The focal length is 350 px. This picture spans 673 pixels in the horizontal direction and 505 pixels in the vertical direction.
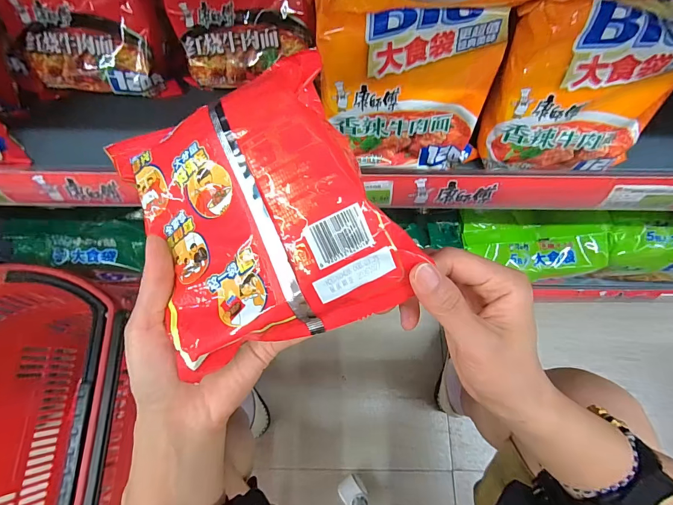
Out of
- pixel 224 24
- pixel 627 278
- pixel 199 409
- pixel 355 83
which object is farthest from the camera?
pixel 627 278

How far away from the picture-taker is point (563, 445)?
0.706ft

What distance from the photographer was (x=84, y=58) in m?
0.35

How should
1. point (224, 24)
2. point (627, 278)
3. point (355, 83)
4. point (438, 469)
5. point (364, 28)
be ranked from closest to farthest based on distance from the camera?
1. point (364, 28)
2. point (355, 83)
3. point (224, 24)
4. point (627, 278)
5. point (438, 469)

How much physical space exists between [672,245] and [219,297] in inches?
24.81

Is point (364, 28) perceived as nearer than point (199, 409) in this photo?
No

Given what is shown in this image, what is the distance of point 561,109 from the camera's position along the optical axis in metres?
0.29

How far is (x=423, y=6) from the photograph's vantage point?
9.55 inches

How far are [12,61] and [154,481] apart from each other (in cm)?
44.9

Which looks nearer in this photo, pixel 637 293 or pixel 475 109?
pixel 475 109

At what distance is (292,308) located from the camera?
0.19m

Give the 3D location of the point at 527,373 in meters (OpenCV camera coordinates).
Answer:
(0.112, 0.071, 0.203)

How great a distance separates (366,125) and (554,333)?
677 millimetres

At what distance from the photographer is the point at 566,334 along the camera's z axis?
76.2 cm

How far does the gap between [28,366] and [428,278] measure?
0.75m

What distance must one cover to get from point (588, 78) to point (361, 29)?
18.1 centimetres

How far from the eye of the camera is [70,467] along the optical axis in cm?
39.4

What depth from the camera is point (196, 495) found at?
22.7 centimetres

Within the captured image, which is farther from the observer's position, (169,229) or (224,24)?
(224,24)

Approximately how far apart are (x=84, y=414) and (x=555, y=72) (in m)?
0.60

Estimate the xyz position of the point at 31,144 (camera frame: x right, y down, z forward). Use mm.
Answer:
(-334, -118, 378)

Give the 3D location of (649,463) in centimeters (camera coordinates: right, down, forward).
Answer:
(19.5, 13.2, 21.6)

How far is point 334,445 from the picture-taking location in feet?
2.35
